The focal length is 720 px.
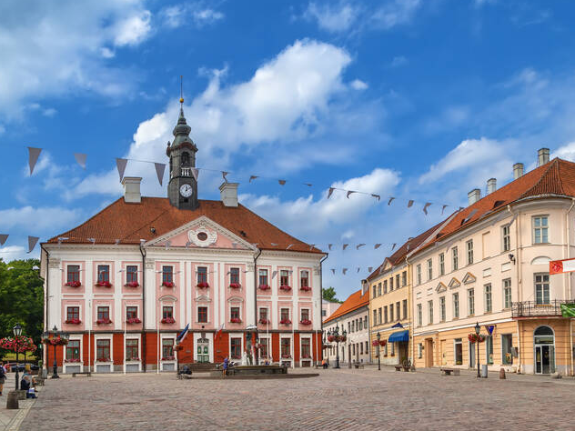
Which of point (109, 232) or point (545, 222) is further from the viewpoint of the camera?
point (109, 232)

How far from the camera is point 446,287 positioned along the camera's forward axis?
5088 cm

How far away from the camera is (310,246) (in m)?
65.4

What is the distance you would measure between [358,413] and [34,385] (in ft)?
58.9

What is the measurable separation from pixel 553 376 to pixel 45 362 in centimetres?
3770

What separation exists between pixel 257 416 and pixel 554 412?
285 inches

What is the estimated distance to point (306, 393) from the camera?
26.0 meters

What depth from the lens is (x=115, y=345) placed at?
57.7 metres

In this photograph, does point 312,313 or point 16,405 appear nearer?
point 16,405

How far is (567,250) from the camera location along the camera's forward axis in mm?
39112

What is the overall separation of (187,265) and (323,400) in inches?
1562

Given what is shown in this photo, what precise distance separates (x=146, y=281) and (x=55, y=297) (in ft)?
23.5

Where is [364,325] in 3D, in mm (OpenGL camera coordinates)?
(8180, -11667, -76605)

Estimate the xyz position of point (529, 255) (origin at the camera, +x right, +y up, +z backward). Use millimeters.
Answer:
(13372, -2193, -39734)

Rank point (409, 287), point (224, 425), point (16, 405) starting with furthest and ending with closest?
1. point (409, 287)
2. point (16, 405)
3. point (224, 425)

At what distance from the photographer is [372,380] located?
115ft

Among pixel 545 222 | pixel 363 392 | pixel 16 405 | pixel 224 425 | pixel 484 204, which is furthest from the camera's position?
pixel 484 204

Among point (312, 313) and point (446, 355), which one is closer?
point (446, 355)

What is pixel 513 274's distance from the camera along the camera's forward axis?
133 feet

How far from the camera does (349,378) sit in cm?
3750

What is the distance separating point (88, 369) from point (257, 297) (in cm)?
1506

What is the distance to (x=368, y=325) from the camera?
73354mm

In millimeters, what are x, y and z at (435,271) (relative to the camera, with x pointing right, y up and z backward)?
(11022, -4174, -53610)
